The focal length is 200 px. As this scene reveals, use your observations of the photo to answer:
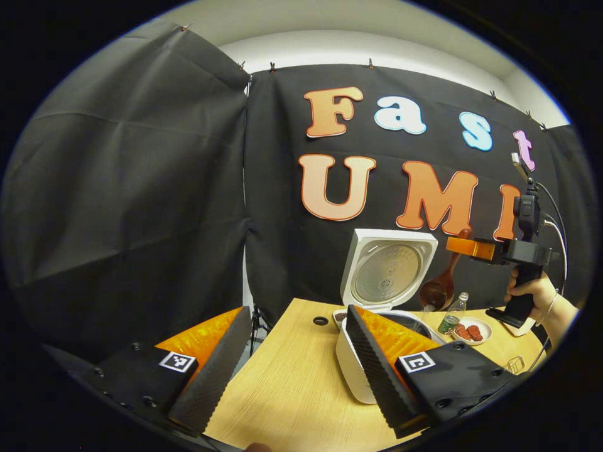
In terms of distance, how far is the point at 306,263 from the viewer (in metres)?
0.942

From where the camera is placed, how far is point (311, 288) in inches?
37.60

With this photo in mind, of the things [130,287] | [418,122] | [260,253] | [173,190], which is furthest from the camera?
[260,253]

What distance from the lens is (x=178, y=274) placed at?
0.577 metres

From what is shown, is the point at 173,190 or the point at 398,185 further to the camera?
the point at 398,185

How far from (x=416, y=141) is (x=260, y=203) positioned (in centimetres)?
79.2

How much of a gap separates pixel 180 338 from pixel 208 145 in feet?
2.571

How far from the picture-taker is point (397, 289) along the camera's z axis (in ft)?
1.566

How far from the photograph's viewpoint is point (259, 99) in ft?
2.843

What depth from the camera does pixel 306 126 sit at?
0.831m

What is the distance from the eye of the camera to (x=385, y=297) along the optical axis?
1.589ft

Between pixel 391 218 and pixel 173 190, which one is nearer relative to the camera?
pixel 173 190

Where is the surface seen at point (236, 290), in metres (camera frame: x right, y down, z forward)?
(-0.329, 0.375, 0.934)

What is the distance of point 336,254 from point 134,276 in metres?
0.780

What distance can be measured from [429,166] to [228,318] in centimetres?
88.7

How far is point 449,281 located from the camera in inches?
11.98

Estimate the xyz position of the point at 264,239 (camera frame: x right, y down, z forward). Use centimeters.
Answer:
(-18.4, 7.7, 99.2)

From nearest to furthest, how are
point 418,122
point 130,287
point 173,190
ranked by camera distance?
1. point 130,287
2. point 173,190
3. point 418,122

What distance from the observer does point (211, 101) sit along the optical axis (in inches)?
24.49

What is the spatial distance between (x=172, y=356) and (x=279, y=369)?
487mm

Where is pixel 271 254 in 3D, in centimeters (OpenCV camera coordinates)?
(-15.5, 16.6, 100.6)

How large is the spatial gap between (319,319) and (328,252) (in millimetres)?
335

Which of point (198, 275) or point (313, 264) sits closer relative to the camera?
point (198, 275)
